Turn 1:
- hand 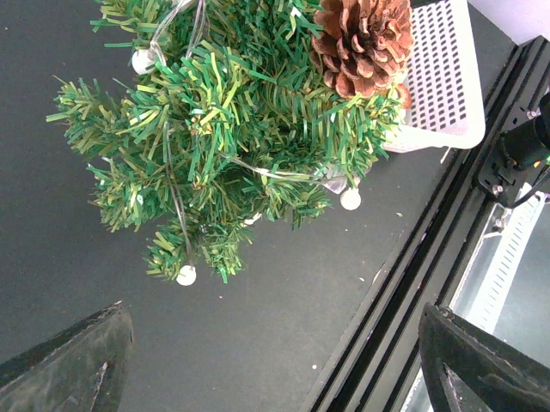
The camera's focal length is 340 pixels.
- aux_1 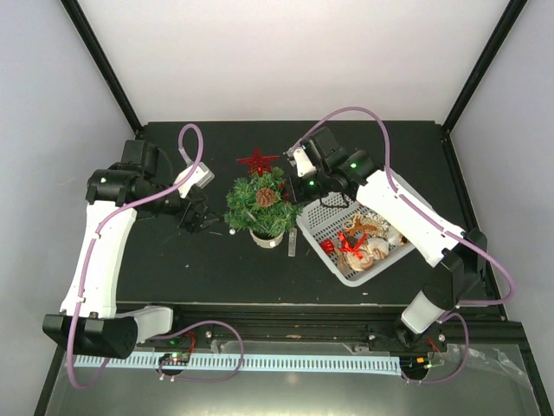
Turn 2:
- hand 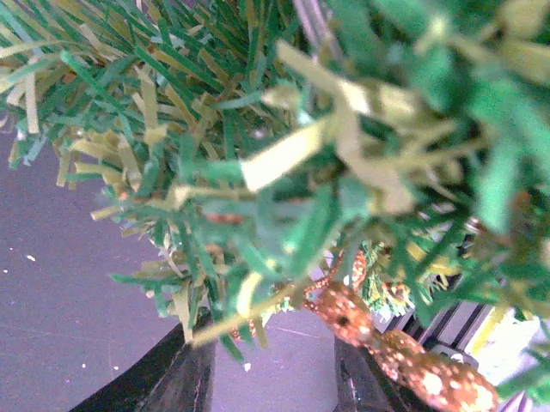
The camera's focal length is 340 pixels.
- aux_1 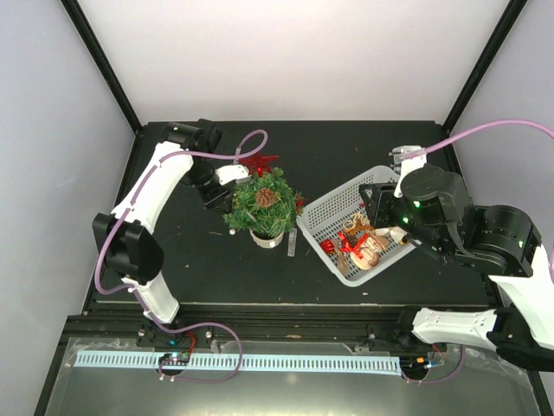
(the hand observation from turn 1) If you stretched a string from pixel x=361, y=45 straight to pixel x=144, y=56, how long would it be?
~0.113 m

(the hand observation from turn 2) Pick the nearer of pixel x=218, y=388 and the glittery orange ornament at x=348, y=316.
the glittery orange ornament at x=348, y=316

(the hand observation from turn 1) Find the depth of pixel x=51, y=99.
~0.370 m

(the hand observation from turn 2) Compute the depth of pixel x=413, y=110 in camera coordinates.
~0.045 m

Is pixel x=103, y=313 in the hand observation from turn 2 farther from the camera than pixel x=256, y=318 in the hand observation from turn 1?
nope

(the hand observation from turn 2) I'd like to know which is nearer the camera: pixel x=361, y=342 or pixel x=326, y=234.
pixel x=326, y=234

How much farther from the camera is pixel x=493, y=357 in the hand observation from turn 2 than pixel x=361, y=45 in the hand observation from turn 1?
0.236 m

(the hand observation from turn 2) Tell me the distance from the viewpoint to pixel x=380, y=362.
~0.062 m

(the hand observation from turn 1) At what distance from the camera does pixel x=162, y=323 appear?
~0.337 m

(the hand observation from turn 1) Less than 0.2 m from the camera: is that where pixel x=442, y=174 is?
nope

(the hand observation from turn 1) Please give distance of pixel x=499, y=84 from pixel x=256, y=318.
~0.593 m

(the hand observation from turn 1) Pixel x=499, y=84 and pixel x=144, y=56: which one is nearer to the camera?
pixel x=144, y=56

